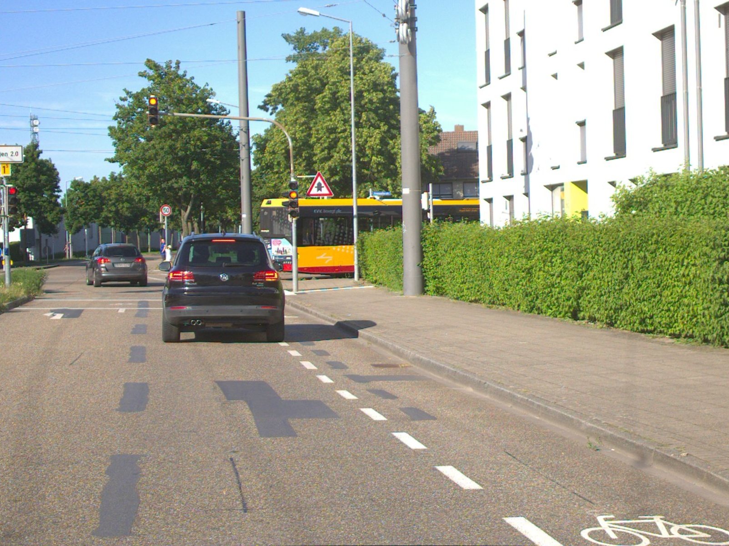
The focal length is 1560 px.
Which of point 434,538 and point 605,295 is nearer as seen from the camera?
point 434,538

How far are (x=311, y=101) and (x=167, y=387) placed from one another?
6103 centimetres

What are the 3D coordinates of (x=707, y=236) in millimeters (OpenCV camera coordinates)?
(4114, -430, 18659)

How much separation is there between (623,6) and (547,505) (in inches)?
1058

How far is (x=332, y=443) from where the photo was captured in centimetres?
1154

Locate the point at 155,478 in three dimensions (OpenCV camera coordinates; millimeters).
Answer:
(-1331, 1303, 9967)

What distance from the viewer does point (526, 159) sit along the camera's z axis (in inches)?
1704

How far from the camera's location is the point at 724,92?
28113mm

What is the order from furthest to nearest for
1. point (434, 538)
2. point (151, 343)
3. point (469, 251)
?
point (469, 251)
point (151, 343)
point (434, 538)

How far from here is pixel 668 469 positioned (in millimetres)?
10402

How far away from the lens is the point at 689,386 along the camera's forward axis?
1413cm

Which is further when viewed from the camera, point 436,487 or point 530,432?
point 530,432

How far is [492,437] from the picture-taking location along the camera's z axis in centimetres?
1193

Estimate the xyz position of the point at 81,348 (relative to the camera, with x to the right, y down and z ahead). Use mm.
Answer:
(-3845, 1028, 21304)

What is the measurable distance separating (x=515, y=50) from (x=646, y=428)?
1337 inches

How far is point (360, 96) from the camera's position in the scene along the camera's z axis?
76.2 m

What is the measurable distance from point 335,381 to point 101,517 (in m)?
8.44

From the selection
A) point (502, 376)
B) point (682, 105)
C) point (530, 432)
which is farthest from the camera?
point (682, 105)

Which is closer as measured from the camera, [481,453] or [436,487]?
[436,487]

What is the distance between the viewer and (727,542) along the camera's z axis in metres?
7.83

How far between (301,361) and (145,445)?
27.0 ft

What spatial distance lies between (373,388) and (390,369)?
2.60 meters

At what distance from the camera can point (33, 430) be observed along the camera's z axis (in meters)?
12.4
